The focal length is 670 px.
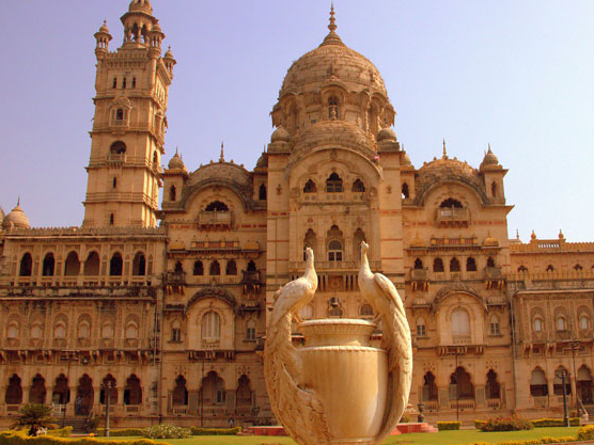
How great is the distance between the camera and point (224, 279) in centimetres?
4160

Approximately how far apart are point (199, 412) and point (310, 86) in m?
23.0

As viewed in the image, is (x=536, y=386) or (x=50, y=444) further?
(x=536, y=386)

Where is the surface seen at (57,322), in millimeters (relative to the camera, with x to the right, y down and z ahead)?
(-14493, 6068, 40733)

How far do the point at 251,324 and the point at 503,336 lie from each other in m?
15.1

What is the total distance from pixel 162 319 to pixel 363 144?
1608 centimetres

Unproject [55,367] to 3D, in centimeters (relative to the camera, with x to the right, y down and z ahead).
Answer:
(-1441, 865, 4014)

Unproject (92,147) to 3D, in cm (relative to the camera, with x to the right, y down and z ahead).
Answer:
(-1501, -549, 4940)

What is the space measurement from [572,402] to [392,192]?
15.8 m

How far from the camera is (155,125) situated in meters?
51.4

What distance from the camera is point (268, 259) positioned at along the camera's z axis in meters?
39.5

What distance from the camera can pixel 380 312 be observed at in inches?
630

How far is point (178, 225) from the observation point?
4274cm

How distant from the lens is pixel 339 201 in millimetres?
39513

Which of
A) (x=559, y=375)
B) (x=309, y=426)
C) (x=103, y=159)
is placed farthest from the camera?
(x=103, y=159)

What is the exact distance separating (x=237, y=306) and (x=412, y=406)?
1172cm

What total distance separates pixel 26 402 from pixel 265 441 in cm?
1849

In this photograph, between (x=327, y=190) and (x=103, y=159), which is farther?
(x=103, y=159)

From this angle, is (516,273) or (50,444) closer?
(50,444)

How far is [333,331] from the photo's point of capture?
49.7 feet

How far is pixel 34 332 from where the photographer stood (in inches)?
1600

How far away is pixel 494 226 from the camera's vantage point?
42017 millimetres

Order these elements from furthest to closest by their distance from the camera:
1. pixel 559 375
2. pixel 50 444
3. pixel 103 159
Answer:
1. pixel 103 159
2. pixel 559 375
3. pixel 50 444
